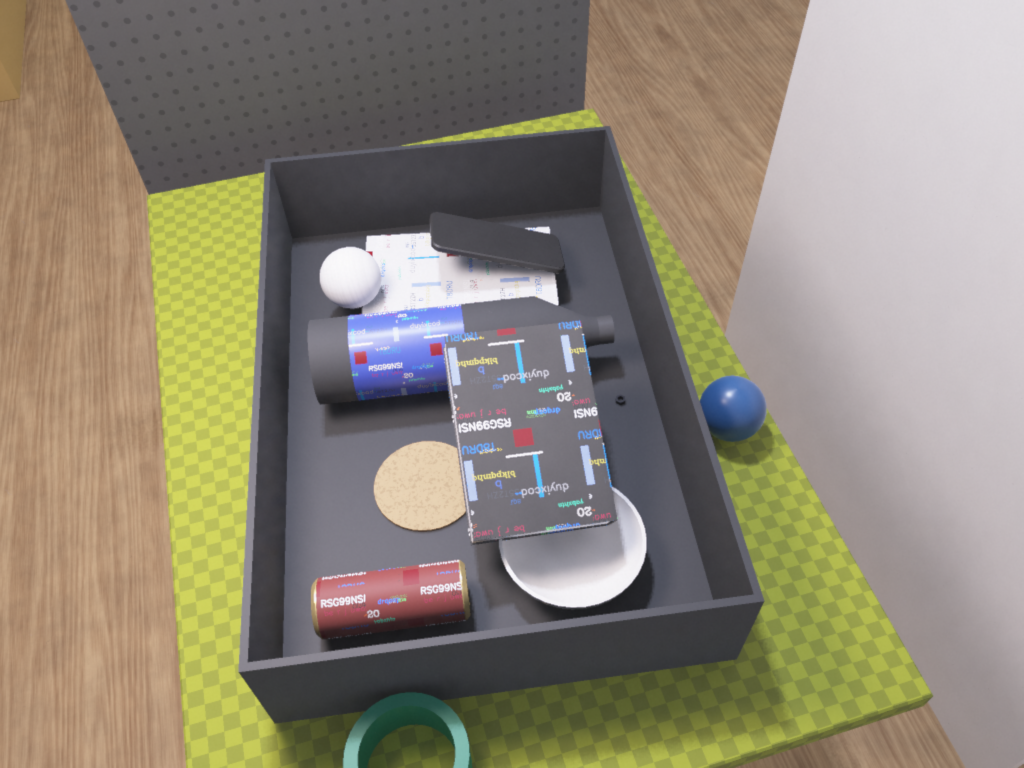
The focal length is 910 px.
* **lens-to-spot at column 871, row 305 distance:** 1.294 metres
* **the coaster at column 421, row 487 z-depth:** 0.899 metres
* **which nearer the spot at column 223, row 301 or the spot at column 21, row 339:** the spot at column 223, row 301
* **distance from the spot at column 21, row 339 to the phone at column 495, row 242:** 1.319 metres
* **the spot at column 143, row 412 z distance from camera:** 1.764 metres
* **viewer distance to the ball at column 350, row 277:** 0.971 metres
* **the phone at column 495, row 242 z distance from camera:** 1.023 metres
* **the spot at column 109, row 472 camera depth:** 1.680 metres
